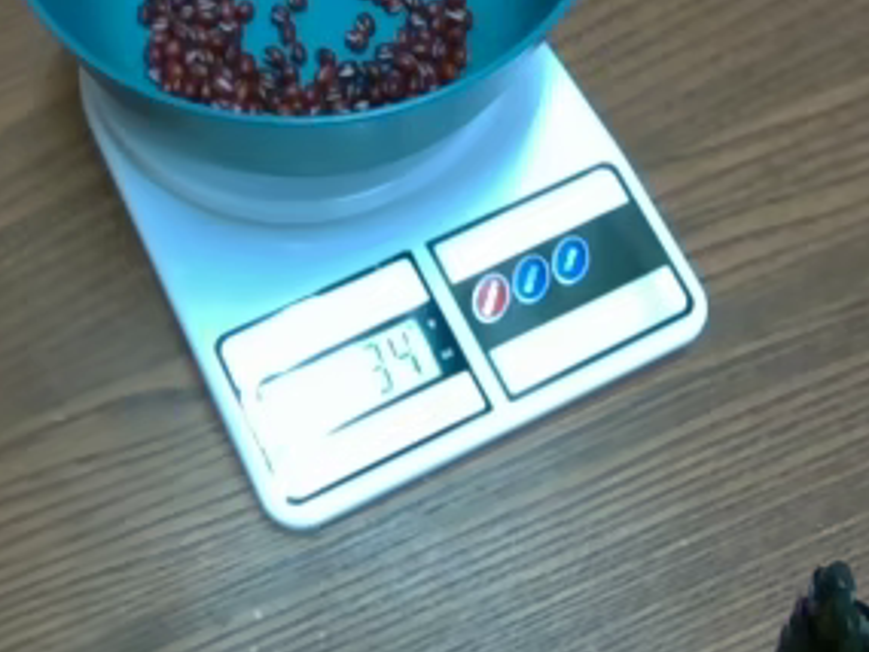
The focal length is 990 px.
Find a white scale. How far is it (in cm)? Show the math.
Pixel: (413, 300)
Endpoints: (177, 312), (598, 119)
Size in pixels = sqrt((598 - 177)^2 + (312 - 119)^2) = 463 px
Physical size: about 15.0 cm
Distance = focal length * physical size / size in pixels = 990 * 15.0 / 463 = 32.1 cm
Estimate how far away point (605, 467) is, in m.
0.305
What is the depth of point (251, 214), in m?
0.307
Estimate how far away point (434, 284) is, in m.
0.307
